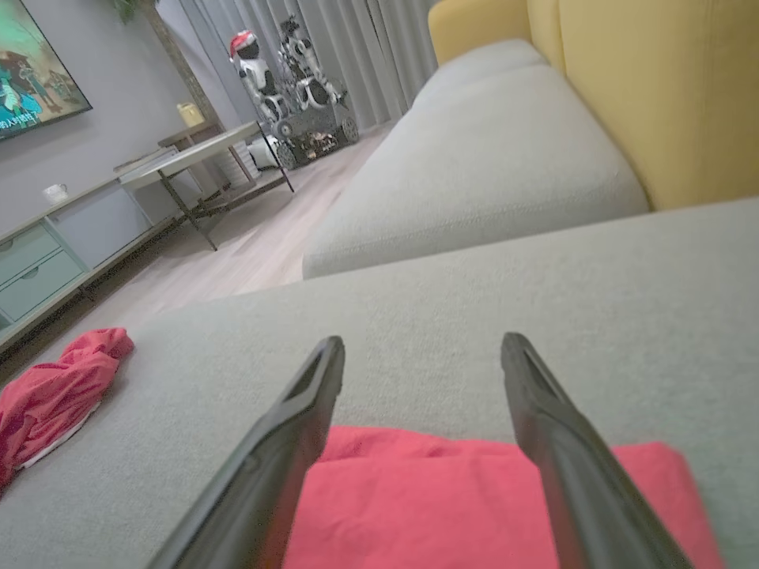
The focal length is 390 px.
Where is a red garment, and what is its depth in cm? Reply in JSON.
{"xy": [49, 397], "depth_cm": 36.7}
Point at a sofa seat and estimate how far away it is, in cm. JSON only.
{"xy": [499, 167], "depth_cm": 61.3}
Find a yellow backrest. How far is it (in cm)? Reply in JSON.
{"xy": [752, 96], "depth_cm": 37.5}
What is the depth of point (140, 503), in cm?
27.2
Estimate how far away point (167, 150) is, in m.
2.599
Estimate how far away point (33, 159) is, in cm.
202.7
